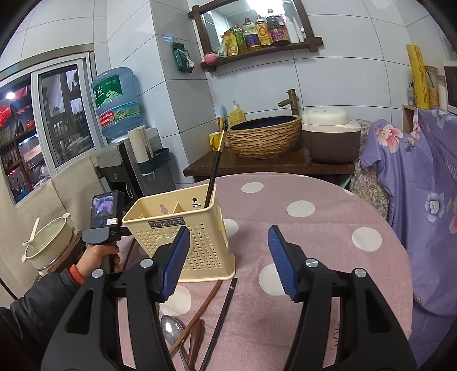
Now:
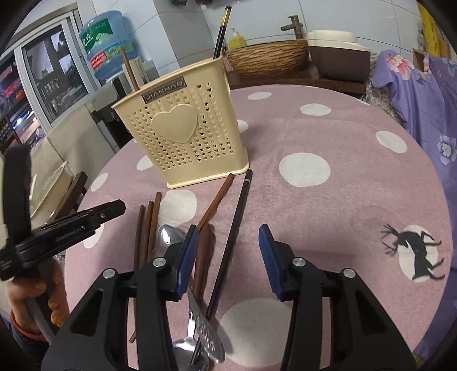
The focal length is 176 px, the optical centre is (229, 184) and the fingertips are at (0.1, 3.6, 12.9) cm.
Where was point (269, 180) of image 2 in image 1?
[249, 289]
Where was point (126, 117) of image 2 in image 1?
[135, 232]
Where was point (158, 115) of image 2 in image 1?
[162, 238]
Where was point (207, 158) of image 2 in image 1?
[201, 268]
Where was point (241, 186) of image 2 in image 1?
[226, 291]
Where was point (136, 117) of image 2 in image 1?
[144, 234]
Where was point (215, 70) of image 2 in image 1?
[210, 216]
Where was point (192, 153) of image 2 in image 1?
[188, 264]
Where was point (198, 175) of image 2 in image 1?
[193, 277]
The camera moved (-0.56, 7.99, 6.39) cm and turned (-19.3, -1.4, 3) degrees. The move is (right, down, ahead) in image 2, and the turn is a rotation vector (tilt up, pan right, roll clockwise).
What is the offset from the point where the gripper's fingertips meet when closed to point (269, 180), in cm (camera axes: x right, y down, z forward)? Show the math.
Match in image 1: (249, 289)
Lens distortion: too large to triangulate
Depth by eye ≈ 22.0 cm
Right of the camera ≈ 5.2 cm
Down from the camera ≈ -0.5 cm
From the fingertips = (right, down, depth) - fingertips = (5.2, -0.5, 22.0) - (0.1, 3.6, 12.9) = (5.1, -4.1, 9.1) cm
Between the fingers? no
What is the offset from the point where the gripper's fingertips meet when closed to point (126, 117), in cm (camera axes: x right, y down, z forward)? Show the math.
Match in image 1: (135, 232)
Lens distortion: too large to triangulate
Depth by eye ≈ 17.7 cm
Right of the camera ≈ -12.5 cm
Down from the camera ≈ -8.2 cm
From the fingertips = (right, down, depth) - fingertips = (-12.5, -8.2, 17.7) - (0.1, 3.6, 12.9) = (-12.6, -11.8, 4.8) cm
Between the fingers? no
